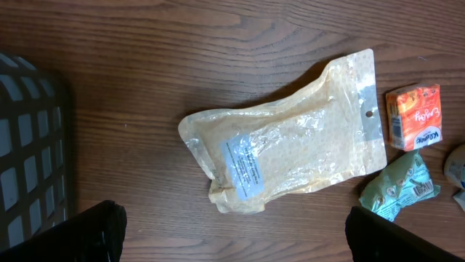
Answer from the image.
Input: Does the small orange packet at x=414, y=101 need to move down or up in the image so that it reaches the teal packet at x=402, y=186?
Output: down
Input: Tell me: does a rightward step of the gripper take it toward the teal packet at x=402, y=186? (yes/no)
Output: yes
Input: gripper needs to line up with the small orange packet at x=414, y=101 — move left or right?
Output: right
